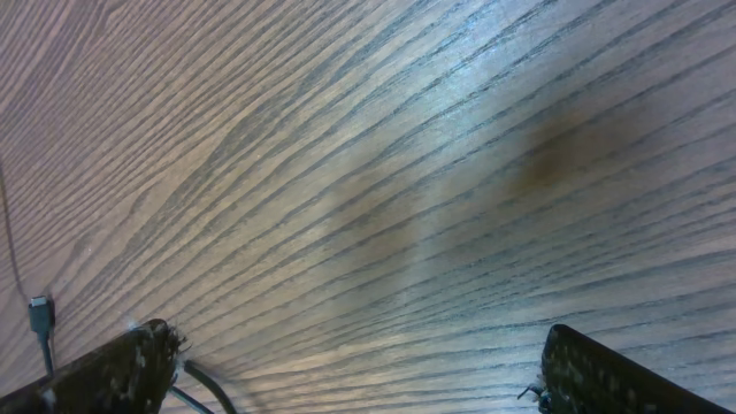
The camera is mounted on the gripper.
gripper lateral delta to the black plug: left 24.1 cm
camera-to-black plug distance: 27.5 cm
